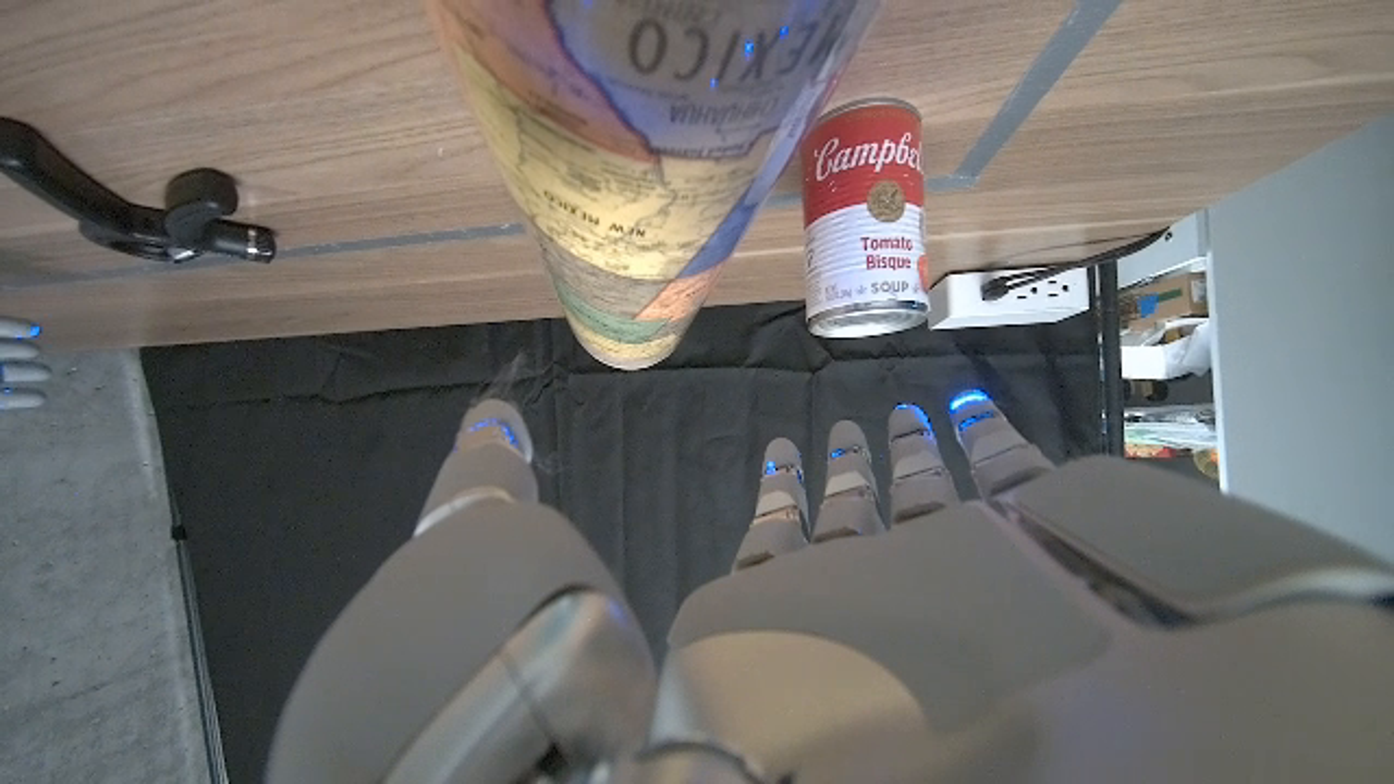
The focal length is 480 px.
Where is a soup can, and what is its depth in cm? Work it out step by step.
Position in the image: (863, 175)
Endpoints: (804, 220), (922, 215)
Span in the image = √((922 − 804)² + (220 − 215)²) = 118 px
True span ≈ 6.0 cm
Depth = focal length × true span ÷ span in the image = 480 × 6.0 ÷ 118 = 24.4 cm
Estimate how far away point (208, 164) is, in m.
0.282
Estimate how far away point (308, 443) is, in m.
0.846
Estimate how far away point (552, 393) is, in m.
0.757
